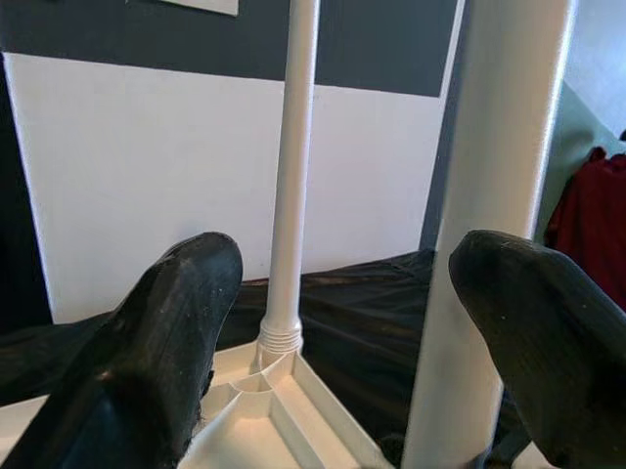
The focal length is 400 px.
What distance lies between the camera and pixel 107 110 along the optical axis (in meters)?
0.58

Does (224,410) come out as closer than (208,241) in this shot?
No

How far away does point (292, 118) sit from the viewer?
0.39 metres

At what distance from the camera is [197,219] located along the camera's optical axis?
0.70m

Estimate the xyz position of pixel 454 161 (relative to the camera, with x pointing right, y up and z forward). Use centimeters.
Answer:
(4.9, 2.6, 14.0)

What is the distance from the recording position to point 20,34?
0.51 metres

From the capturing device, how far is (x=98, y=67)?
0.56 metres

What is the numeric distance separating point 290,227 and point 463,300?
319 mm

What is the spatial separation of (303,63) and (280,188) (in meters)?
0.12

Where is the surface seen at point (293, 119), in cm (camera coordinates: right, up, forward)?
(-2.3, 11.3, 39.1)

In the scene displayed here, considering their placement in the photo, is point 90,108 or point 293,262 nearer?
point 293,262

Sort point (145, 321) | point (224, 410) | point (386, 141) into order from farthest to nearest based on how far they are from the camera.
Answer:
1. point (386, 141)
2. point (224, 410)
3. point (145, 321)

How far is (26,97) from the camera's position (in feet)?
1.75

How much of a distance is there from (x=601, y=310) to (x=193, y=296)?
6.9cm

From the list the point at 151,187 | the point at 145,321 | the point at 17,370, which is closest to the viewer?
the point at 145,321

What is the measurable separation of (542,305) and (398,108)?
0.88 m

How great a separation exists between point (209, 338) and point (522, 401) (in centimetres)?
6.3

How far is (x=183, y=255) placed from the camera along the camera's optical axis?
77 millimetres

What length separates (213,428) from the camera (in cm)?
38.6

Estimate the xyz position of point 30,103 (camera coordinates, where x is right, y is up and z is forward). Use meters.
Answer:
(-0.398, 0.180, 0.536)

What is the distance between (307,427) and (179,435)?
415mm

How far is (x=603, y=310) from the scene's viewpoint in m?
0.06

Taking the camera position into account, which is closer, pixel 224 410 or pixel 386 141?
pixel 224 410
